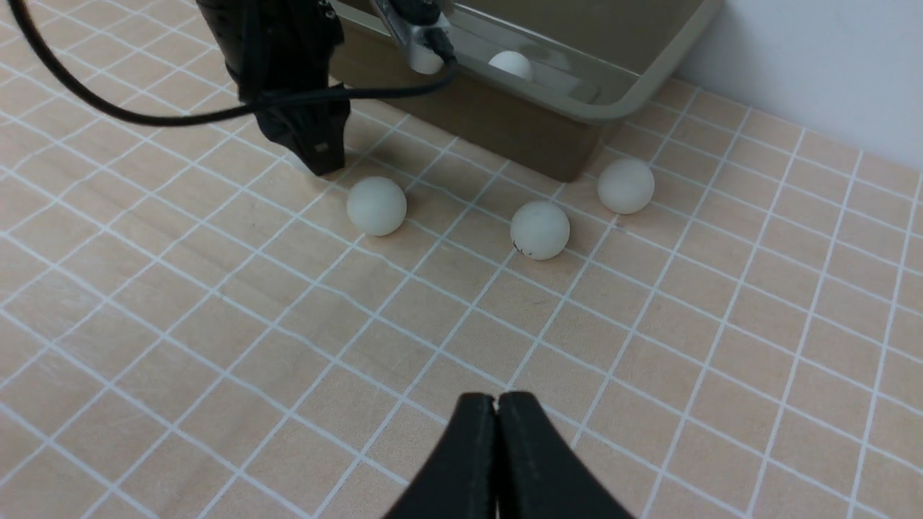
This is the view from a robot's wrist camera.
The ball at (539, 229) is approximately 0.039 m in width.
